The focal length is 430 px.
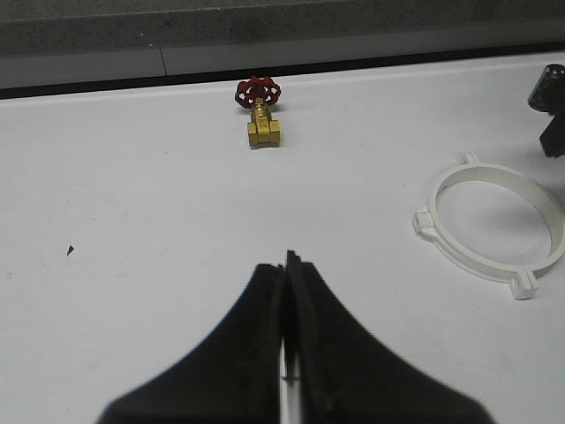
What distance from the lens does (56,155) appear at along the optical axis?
0.46 m

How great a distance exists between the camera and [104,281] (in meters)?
0.37

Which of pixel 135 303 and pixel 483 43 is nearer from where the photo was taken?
pixel 135 303

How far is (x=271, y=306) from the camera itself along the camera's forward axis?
0.10 metres

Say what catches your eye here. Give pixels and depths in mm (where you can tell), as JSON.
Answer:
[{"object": "red handwheel", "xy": [246, 92], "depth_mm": 484}, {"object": "ring", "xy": [427, 222]}]

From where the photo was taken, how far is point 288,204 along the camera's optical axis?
422 mm

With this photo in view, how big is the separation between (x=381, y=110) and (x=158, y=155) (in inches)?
10.19

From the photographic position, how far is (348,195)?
42.8cm

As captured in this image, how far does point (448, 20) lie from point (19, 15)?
0.48 metres

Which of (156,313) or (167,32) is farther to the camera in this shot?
(167,32)

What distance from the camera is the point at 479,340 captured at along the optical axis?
336mm

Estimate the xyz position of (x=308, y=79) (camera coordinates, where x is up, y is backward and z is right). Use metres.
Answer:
(0.141, -0.546, 0.032)

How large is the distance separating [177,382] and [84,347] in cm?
31.9

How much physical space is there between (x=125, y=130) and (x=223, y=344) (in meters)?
0.45

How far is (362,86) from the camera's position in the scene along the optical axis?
53.6 centimetres

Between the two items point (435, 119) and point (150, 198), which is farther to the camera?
point (435, 119)

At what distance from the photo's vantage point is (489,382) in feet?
1.04

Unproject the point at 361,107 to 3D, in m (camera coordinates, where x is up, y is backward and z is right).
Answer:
(0.100, -0.511, 0.092)
